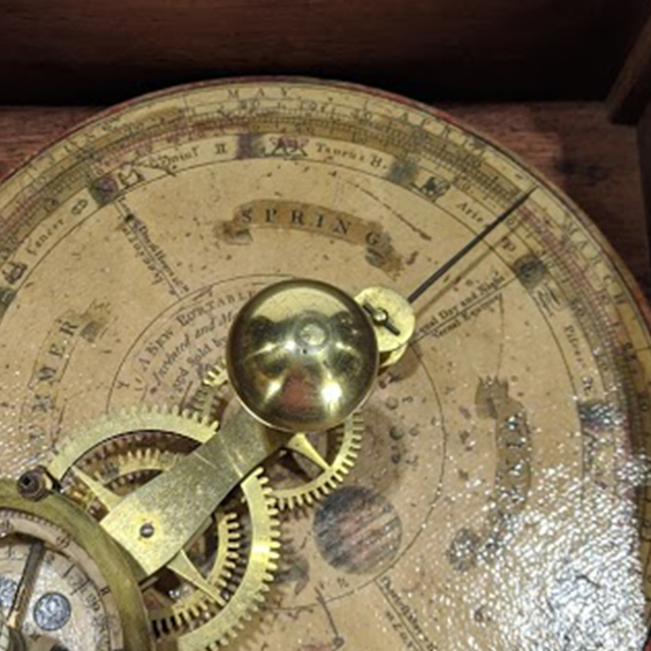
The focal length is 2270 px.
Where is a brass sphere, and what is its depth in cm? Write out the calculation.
Location: (302, 355)
Edges: (233, 322), (369, 391)
Span in the image = √((369 − 233)² + (391 − 322)²) = 153 px
Real span ≈ 3.7 cm
Depth = focal length × real span / span in the image = 2270 × 3.7 / 153 = 54.9 cm
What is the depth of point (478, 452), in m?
0.578
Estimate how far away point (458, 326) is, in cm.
59.0
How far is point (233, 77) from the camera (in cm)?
61.9
